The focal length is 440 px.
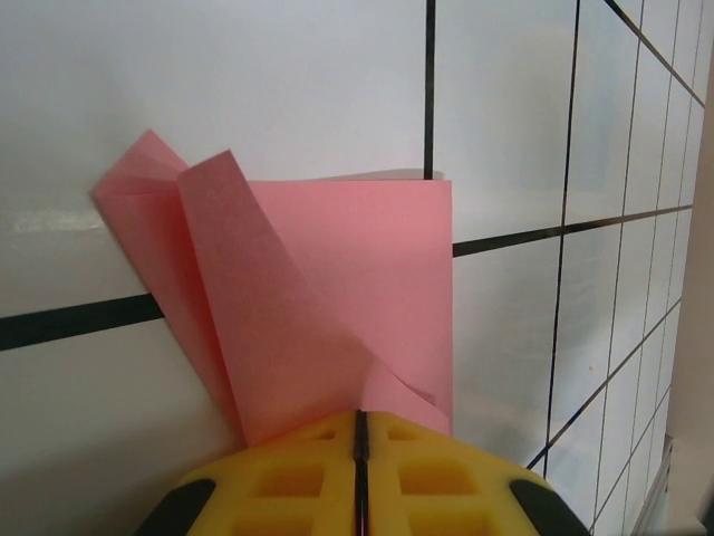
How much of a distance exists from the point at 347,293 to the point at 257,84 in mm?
42

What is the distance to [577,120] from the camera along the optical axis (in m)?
0.184

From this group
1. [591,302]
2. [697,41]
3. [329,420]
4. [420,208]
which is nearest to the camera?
[329,420]

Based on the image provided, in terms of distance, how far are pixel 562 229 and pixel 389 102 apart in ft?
0.396

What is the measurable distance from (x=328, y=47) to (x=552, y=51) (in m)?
0.113

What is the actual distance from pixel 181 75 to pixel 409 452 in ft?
0.223

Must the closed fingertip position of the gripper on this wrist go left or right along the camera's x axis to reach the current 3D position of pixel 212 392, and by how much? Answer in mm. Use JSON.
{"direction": "left", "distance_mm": 25}

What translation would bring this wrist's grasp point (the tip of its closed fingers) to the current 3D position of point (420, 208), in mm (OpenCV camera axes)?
(14, -49, 13)

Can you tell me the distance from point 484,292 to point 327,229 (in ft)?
0.239

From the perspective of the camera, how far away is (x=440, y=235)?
0.371ft

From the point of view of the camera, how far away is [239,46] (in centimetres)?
6.9

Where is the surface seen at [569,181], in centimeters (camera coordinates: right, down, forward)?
(9.0, -3.7, 18.4)

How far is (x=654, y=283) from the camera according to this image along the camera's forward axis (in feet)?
1.154

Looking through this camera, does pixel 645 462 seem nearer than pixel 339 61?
No

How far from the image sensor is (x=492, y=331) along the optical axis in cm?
14.7

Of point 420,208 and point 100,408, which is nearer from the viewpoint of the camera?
point 100,408

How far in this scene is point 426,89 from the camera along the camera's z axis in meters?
0.106

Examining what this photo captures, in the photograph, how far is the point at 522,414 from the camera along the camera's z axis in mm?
176

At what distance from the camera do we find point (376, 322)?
97mm

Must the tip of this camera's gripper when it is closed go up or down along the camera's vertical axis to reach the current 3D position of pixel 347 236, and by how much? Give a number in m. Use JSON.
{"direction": "up", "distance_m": 0.041}

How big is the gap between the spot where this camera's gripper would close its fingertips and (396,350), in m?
0.020

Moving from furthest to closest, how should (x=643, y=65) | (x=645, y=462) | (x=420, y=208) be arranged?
1. (x=645, y=462)
2. (x=643, y=65)
3. (x=420, y=208)

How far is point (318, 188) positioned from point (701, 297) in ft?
1.960

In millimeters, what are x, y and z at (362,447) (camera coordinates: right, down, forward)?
(1, 30, 76)

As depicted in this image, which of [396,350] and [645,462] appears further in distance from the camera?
[645,462]

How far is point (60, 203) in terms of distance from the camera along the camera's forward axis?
55 mm

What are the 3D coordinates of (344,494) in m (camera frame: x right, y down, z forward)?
(-0.002, 0.031, 0.061)
